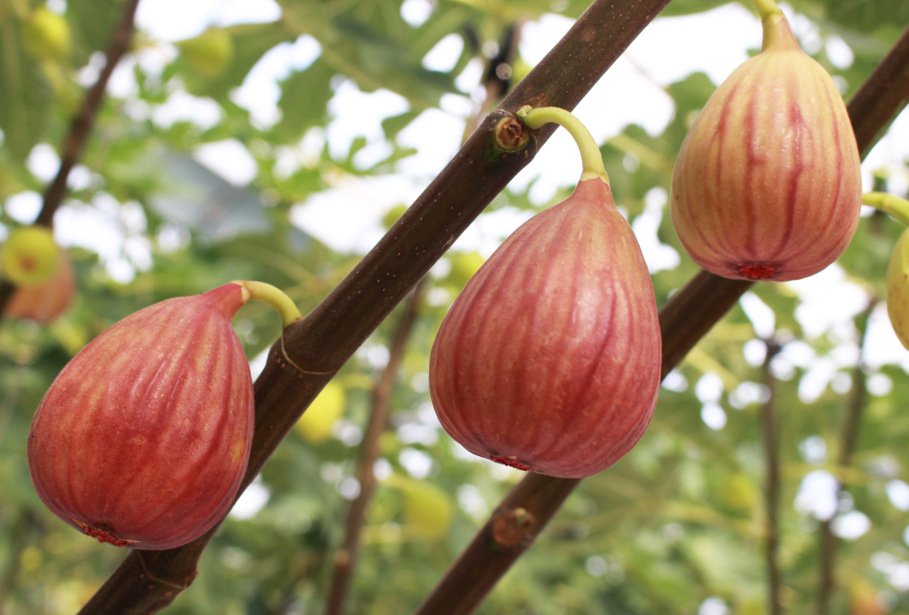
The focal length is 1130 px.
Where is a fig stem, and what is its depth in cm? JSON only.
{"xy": [574, 131], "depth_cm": 24.8}
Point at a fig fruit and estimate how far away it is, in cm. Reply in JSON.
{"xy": [554, 339], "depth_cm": 22.5}
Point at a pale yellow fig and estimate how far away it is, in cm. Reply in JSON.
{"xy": [768, 168], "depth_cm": 24.8}
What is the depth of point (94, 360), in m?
0.243
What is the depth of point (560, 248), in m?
0.236
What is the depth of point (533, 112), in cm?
24.9
